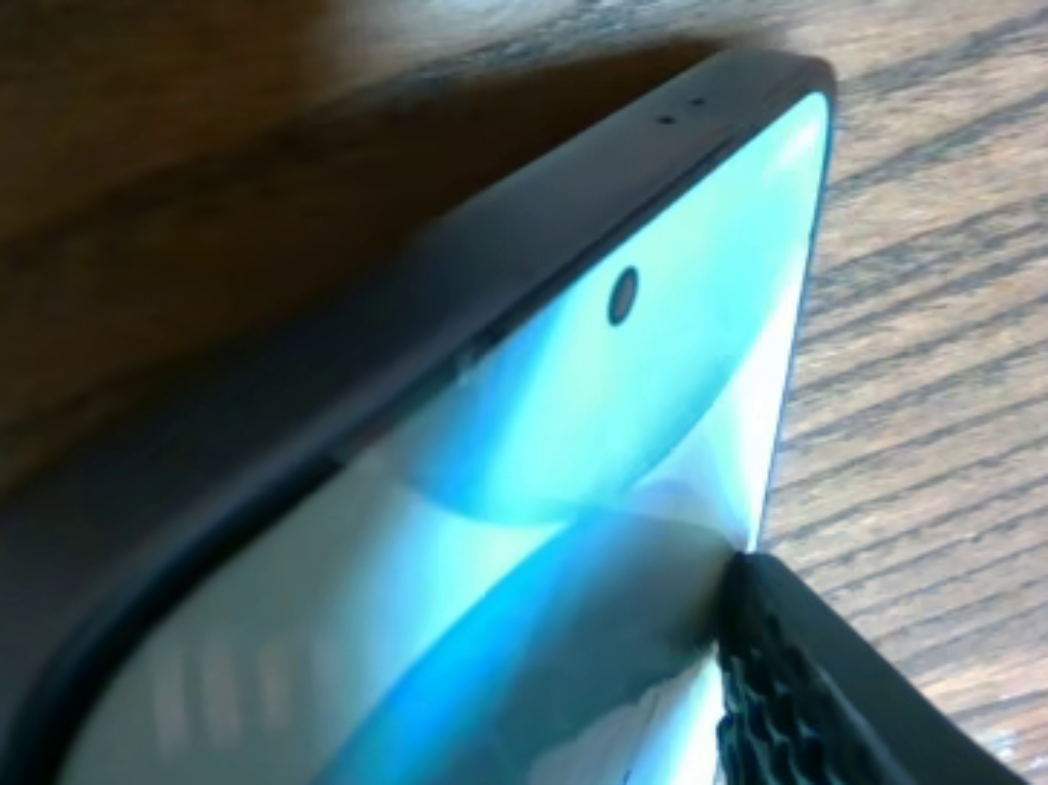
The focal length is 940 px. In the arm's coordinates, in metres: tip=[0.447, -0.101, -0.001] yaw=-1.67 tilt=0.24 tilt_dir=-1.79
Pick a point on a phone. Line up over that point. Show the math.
Phone: at (469, 647)
Spot straight below the gripper: (478, 607)
Error right in the image ~ -0.005 m
Error up in the image ~ 0.017 m (measured in the arm's xy plane; from this camera angle, the point appears below the landing spot)
Image right, in the arm's axes = (cos(yaw), sin(yaw)) = (cos(-1.67), sin(-1.67)) = (-0.099, -0.995)
Image up, in the arm's axes = (-sin(yaw), cos(yaw)) = (0.995, -0.099)
Move = error right * image right + error up * image up = -0.005 * (-0.099, -0.995) + 0.017 * (0.995, -0.099) = (0.017, 0.003) m
New position = tip + move = (0.447, -0.101) + (0.017, 0.003) = (0.464, -0.098) m
Distance to move = sqrt(0.017**2 + 0.003**2) = 0.017 m
Lined up before moving (within 0.02 m)? 0.017 < 0.02, so yes
